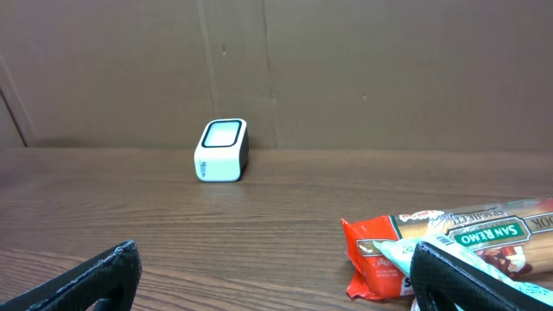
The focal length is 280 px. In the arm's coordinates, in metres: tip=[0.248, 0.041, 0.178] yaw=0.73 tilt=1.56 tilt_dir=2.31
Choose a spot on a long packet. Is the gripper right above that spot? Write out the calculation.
Long packet: pixel (504, 230)
Going straight down, the gripper lands: below the image
Gap right in the image ≈ 0.226 m
Gap up in the image ≈ 0.159 m
Image right, in the arm's axes = (cos(yaw), sin(yaw)) = (cos(0.73), sin(0.73)) = (0.745, 0.667)
Image up, in the arm's axes = (-sin(yaw), cos(yaw)) = (-0.667, 0.745)
Move = gap right · image right + gap up · image up = 0.226 · (0.745, 0.667) + 0.159 · (-0.667, 0.745) = (0.062, 0.269) m
Target = tip + move = (0.248, 0.041) + (0.062, 0.269) = (0.310, 0.310) m
Length of the move = √(0.062² + 0.269²) = 0.276 m
Lined up (within 0.02 m)? 0.276 ≥ 0.02, so no
